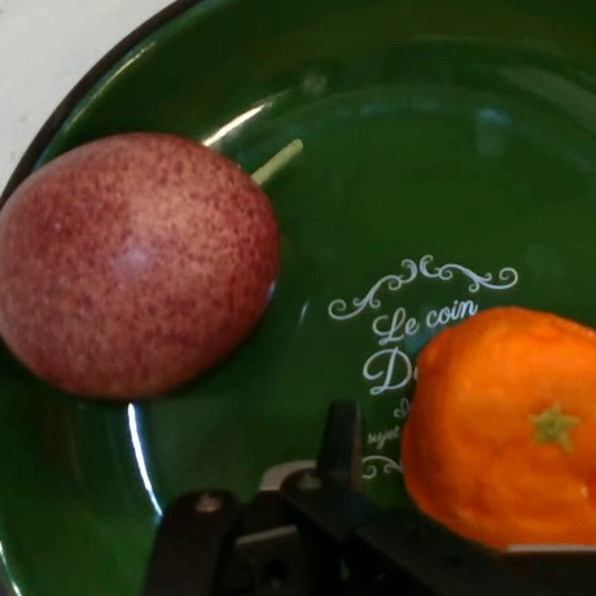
is the speckled red fruit over 0.04 m wide
Reply YES or NO.

YES

what depth is the speckled red fruit at
[meters]

I'd say 0.163 m.

